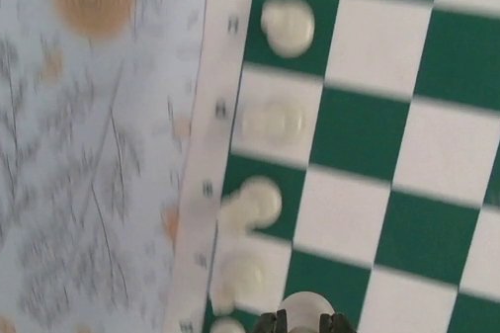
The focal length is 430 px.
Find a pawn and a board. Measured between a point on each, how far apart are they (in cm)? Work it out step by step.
Pawn: pixel (288, 19), depth ~ 18.0 cm
Board: pixel (491, 177), depth ~ 17.2 cm
Gap in the image plane ~ 10.6 cm
Depth gap = 18.0 - 17.2 = 0.8 cm
Total distance = sqrt(gap in the image plane**2 + depth gap**2) = sqrt(10.6**2 + 0.8**2) = 10.6 cm
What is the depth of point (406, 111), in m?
0.176
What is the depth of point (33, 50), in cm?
21.5
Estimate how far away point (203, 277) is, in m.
0.210
